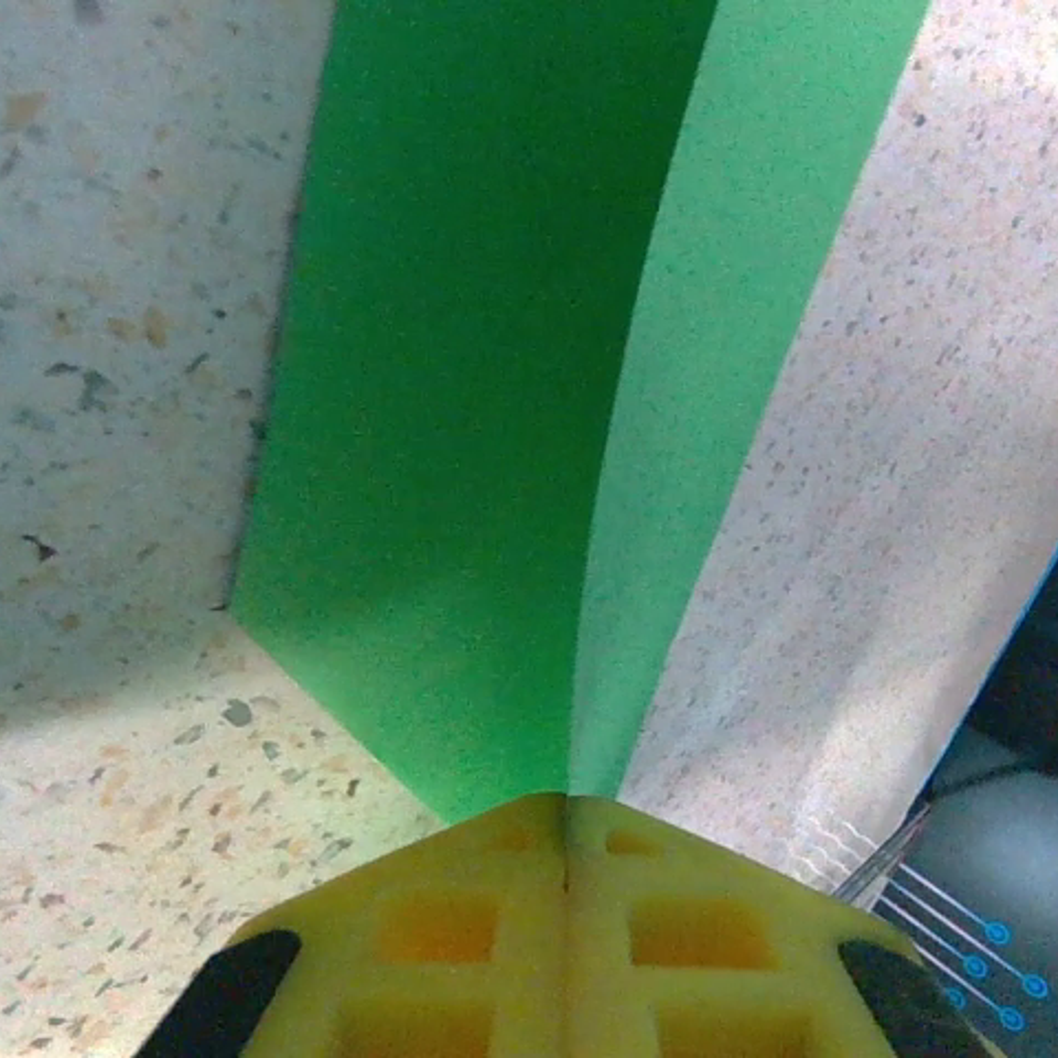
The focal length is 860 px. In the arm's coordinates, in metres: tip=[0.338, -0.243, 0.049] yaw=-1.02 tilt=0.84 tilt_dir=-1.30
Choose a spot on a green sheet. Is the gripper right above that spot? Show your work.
Green sheet: at (497, 133)
Spot straight below the gripper: (357, 663)
Error right in the image ≈ 0.011 m
Error up in the image ≈ 0.067 m
Image right, in the arm's axes = (cos(yaw), sin(yaw)) = (cos(-1.02), sin(-1.02)) = (0.523, -0.852)
Image up, in the arm's axes = (-sin(yaw), cos(yaw)) = (0.852, 0.523)
Move = error right · image right + error up · image up = 0.011 · (0.523, -0.852) + 0.067 · (0.852, 0.523) = (0.063, 0.026) m
Goal = tip + move = (0.338, -0.243) + (0.063, 0.026) = (0.401, -0.217) m
Length of the move = √(0.063² + 0.026²) = 0.068 m
Lined up (within 0.02 m)? 0.068 ≥ 0.02, so no
